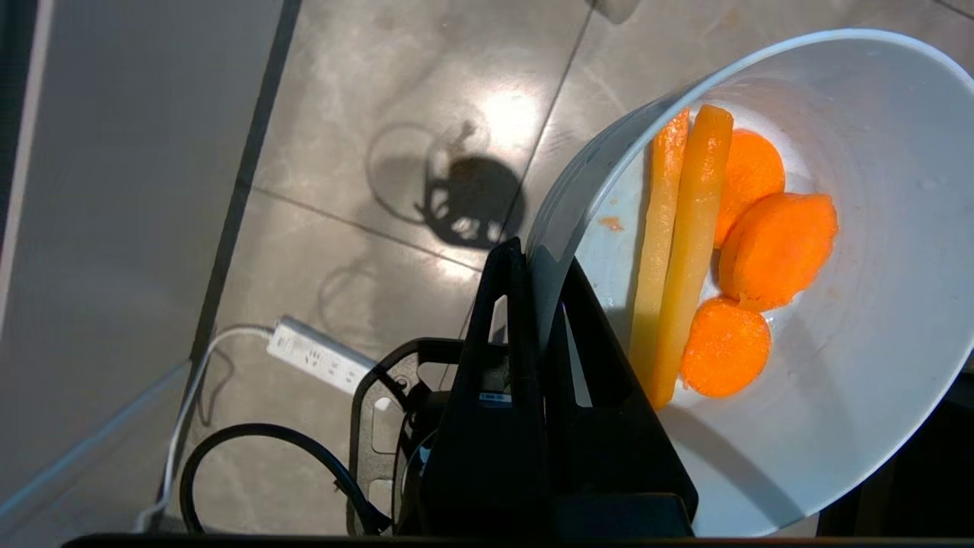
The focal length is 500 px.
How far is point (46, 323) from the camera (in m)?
0.38
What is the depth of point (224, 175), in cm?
59.0
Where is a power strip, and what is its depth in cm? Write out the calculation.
Location: (302, 347)
Edge pixels: (311, 374), (329, 337)
Apparent size = √((329 − 311)² + (374 − 337)²) = 41 px
Actual size ≈ 6.3 cm
Distance = focal length × actual size / apparent size = 500 × 6.3 / 41 = 76.8 cm
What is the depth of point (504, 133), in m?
0.72
